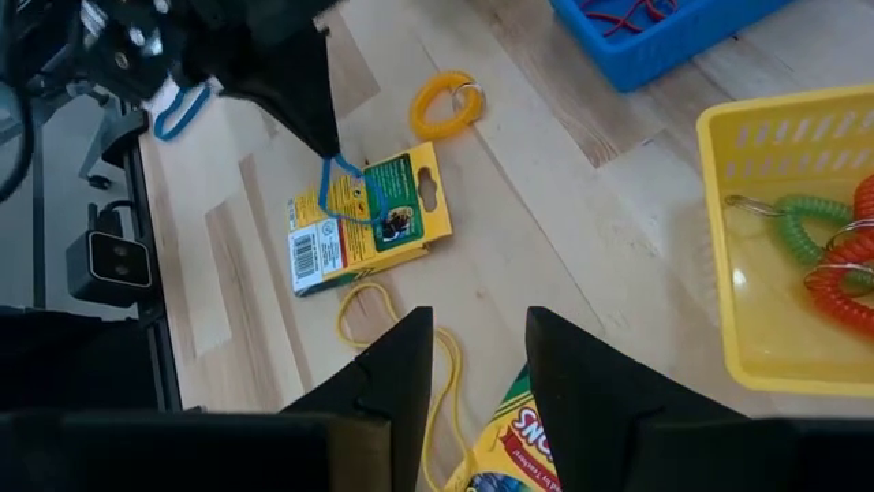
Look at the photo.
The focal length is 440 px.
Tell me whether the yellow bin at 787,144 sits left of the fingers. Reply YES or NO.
NO.
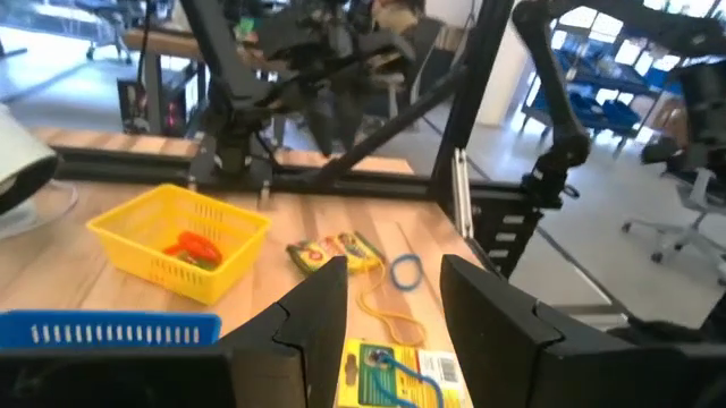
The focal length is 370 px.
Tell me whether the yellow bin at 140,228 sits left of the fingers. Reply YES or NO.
YES.
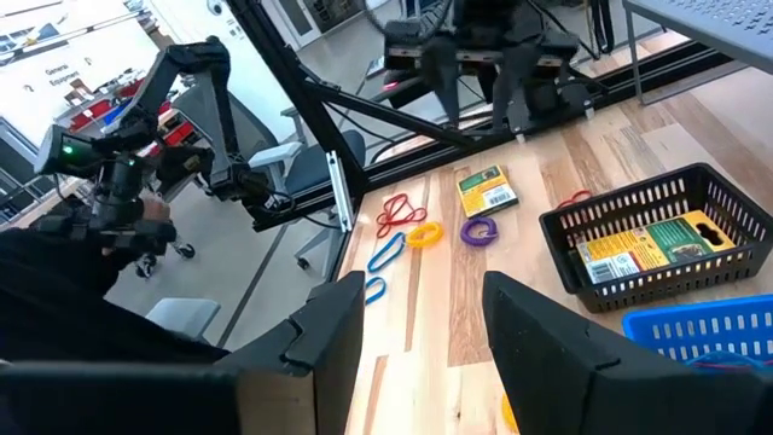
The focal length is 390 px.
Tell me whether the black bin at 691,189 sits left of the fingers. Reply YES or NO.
NO.
